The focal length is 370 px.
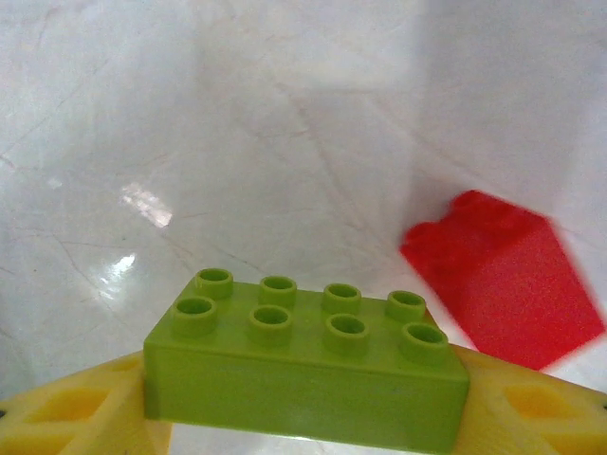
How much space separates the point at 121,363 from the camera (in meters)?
0.081

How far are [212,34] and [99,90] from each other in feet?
0.113

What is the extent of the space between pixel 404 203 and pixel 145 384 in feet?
0.276

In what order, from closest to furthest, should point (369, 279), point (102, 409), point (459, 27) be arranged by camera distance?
point (102, 409), point (459, 27), point (369, 279)

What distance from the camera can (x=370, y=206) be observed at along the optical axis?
4.47 inches

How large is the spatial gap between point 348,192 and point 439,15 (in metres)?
0.053

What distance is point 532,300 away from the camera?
0.090 meters

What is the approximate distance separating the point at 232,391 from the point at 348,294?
0.036 metres

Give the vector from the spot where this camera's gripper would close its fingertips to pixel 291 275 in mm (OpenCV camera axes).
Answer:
(-3, -20, 26)

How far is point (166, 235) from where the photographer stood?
0.371 feet

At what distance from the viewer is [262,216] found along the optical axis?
4.44 inches

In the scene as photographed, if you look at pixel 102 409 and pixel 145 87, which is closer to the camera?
pixel 102 409

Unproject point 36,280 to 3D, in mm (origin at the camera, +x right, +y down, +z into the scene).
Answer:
(-82, 16, 115)

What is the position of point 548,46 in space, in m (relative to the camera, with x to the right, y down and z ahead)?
(0.070, -0.051, 0.103)

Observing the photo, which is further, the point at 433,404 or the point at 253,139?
the point at 253,139

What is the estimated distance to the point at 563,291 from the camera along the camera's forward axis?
0.090 meters

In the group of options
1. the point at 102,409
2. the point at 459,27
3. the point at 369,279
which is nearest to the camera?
the point at 102,409

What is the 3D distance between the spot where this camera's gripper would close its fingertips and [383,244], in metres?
0.047

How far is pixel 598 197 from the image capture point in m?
0.117

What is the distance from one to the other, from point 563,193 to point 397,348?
8.3 centimetres

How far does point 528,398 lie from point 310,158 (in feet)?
0.251

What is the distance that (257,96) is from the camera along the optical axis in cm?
10.3

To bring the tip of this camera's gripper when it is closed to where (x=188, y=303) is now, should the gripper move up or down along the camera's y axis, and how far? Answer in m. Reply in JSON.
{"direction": "up", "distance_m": 0.019}

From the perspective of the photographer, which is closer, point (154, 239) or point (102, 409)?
point (102, 409)

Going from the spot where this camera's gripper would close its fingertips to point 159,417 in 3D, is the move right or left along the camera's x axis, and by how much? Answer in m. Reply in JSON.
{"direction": "left", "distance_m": 0.028}

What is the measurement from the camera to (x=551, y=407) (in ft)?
0.224

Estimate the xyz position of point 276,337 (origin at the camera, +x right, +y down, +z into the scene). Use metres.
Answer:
(-0.004, 0.021, 0.072)
